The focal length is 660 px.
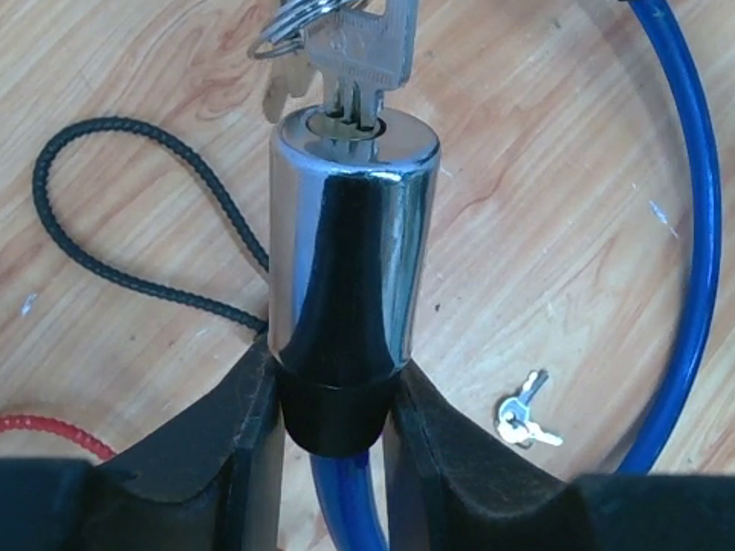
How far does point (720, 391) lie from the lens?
341 millimetres

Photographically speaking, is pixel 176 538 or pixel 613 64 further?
pixel 613 64

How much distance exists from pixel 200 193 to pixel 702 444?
27.4cm

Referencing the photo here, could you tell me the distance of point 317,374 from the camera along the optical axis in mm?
113

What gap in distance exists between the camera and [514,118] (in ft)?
1.007

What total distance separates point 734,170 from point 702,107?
51mm

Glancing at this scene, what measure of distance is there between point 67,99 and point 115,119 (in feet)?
0.065

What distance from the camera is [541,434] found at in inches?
12.19

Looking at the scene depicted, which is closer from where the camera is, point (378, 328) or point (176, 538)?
point (176, 538)

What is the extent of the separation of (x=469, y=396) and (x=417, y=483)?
22.3 cm

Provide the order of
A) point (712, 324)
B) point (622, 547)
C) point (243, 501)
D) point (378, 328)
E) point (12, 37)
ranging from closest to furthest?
point (622, 547)
point (243, 501)
point (378, 328)
point (12, 37)
point (712, 324)

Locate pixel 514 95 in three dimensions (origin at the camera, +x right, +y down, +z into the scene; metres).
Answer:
(0.067, -0.083, 0.307)

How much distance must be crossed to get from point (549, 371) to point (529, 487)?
0.248 metres

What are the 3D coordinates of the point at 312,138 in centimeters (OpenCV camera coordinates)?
(-0.9, -2.2, 10.4)

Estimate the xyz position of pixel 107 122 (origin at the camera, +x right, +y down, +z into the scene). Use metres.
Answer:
(-0.101, -0.059, 0.251)

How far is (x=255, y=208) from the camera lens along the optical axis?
0.893ft

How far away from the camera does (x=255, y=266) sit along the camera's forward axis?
0.892 feet

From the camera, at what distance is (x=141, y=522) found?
43 mm

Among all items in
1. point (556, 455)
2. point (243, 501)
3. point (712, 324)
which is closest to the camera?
point (243, 501)

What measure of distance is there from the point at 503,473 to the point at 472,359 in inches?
8.88

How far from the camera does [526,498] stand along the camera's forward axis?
2.78 inches

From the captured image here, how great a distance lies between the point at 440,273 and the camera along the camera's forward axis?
0.296 metres
